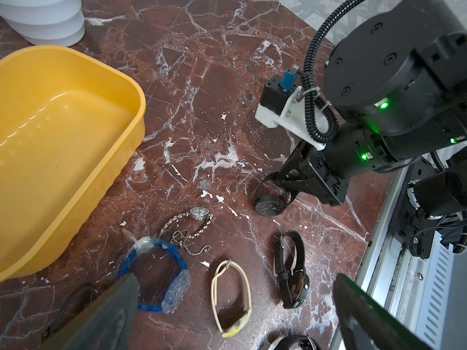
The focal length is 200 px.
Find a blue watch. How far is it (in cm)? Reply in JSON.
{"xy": [143, 245], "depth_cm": 22.7}
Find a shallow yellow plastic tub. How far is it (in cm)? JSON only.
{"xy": [52, 125], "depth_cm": 26.7}
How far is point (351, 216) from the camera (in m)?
0.328
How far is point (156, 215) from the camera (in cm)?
26.0
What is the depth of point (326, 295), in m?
0.270
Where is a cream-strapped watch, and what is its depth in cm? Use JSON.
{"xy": [231, 331], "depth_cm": 20.5}
